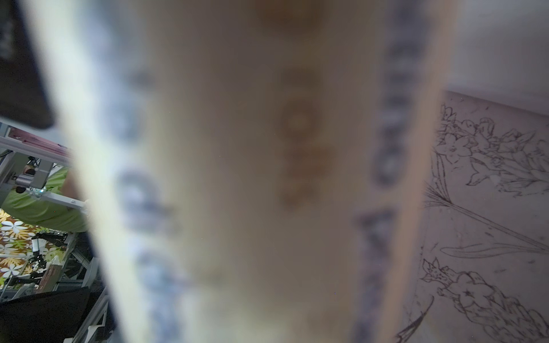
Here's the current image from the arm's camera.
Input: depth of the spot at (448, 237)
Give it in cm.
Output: Approximately 13.4 centimeters.
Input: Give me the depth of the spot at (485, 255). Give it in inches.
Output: Approximately 4.7 inches.
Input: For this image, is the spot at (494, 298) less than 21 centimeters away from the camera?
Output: Yes.
